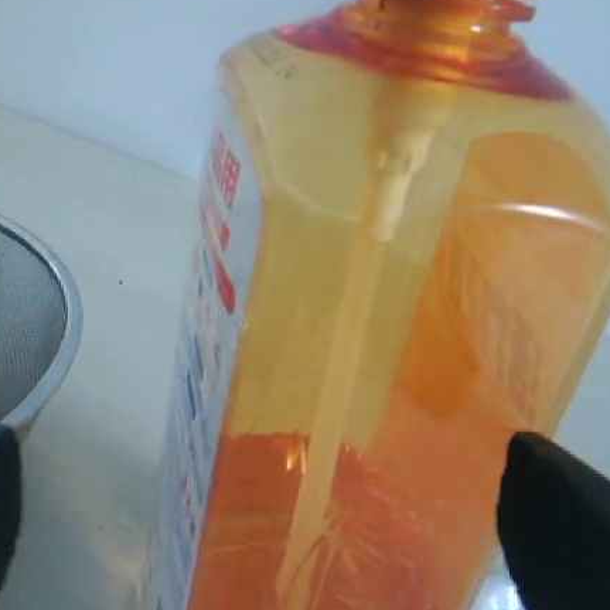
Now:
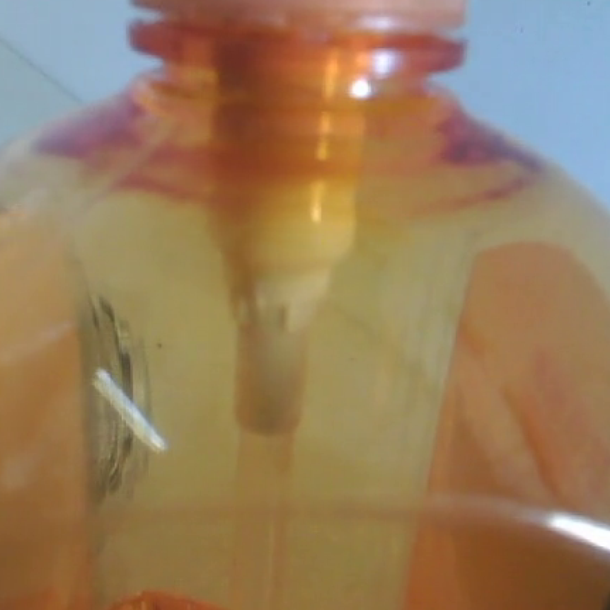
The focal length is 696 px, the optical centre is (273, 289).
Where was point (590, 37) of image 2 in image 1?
out of view
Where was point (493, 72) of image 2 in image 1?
out of view
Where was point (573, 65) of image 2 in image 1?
out of view
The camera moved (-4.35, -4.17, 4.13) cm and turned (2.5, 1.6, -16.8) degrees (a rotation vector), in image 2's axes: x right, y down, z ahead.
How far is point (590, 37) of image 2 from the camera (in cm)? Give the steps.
Match in image 1: out of view, so can't triangulate
Estimated depth ~ 42.8 cm
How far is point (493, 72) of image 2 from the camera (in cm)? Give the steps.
Match in image 1: out of view, so can't triangulate
Estimated depth ~ 46.1 cm
